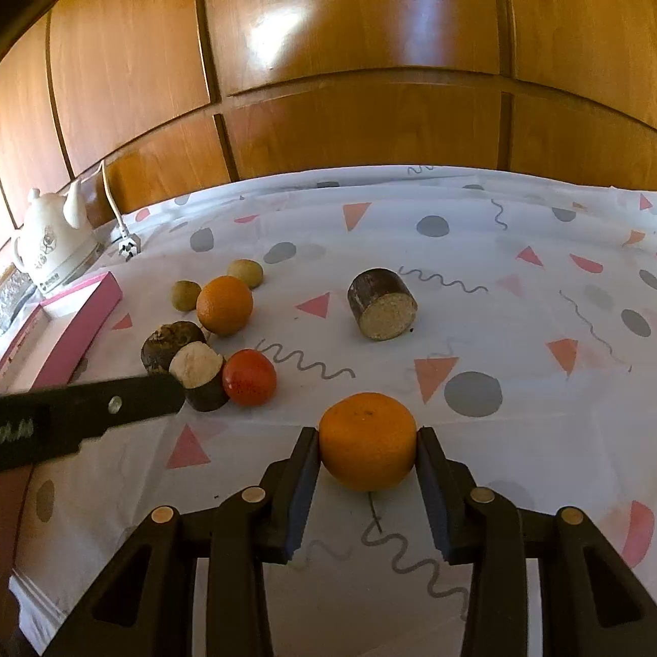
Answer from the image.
Operator: For a two-finger grasp, how wide is the orange at <366, 432>, in cm?
Robot: 3.5 cm.
Operator: Kindly provide the distance between the patterned cloth at <571, 357> and the orange at <366, 432>. In cm, please.
Robot: 13.7 cm.
Operator: For the orange at <366, 432> and the patterned cloth at <571, 357>, whose distance to the camera is larger?
Robot: The patterned cloth.
